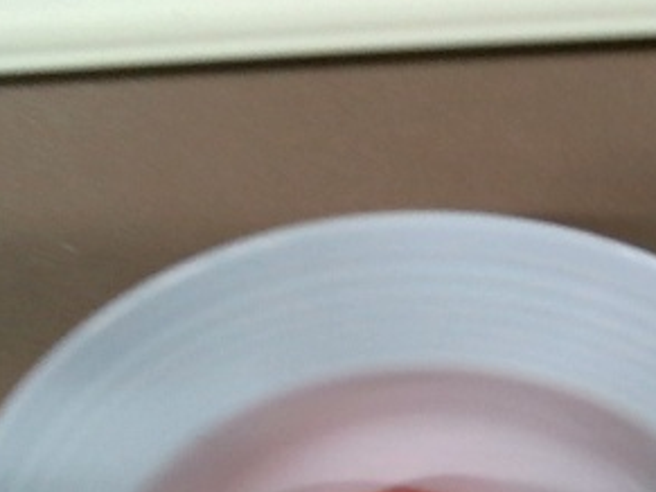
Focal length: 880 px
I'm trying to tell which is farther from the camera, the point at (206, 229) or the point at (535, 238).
the point at (206, 229)
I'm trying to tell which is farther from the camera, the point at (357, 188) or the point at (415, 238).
the point at (357, 188)
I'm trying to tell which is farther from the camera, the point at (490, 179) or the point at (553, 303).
the point at (490, 179)
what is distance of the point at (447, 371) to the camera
about 0.165 m
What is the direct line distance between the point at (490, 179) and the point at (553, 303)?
about 0.037 m
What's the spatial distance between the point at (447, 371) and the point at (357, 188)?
about 0.046 m
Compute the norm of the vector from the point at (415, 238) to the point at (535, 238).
about 0.021 m
